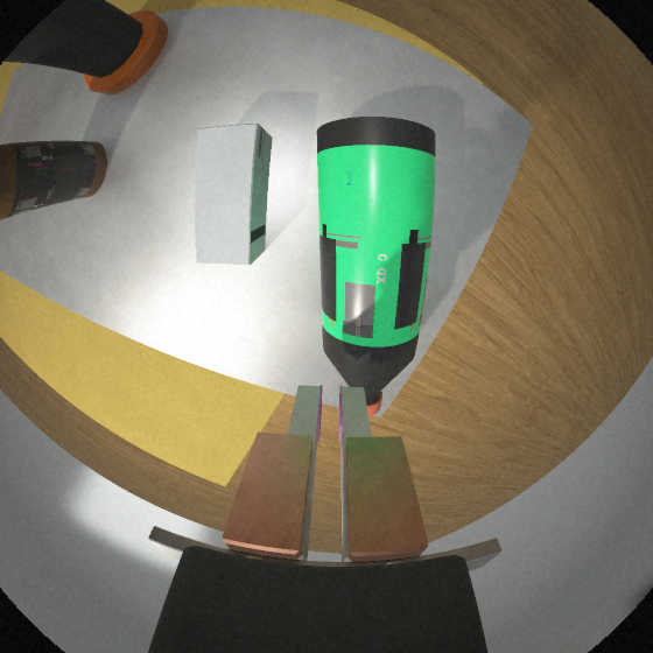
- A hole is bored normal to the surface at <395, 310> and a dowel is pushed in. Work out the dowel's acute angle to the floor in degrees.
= 78
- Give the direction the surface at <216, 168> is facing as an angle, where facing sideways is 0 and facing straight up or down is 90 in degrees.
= 90
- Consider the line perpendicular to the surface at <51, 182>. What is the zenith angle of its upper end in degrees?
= 90
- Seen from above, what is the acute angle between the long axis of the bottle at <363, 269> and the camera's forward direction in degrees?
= 1
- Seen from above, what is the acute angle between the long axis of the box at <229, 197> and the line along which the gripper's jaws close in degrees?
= 85
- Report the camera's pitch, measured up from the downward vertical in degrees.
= 29
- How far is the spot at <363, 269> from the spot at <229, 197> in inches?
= 3
